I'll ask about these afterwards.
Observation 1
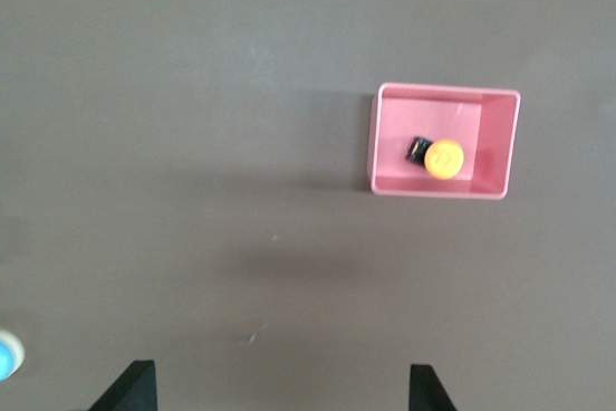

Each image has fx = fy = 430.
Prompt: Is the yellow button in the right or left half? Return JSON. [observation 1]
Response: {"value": "right"}

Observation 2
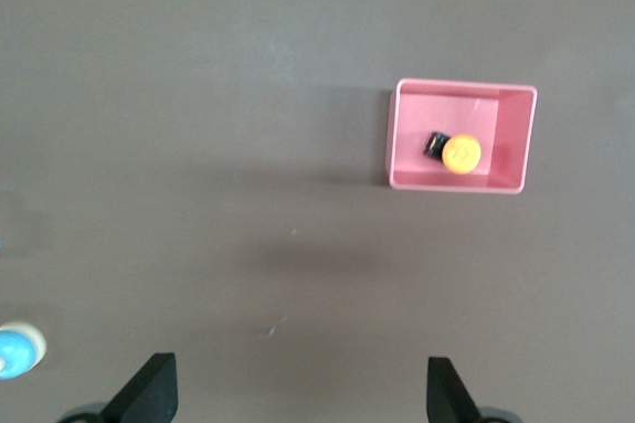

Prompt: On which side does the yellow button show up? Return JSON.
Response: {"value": "right"}

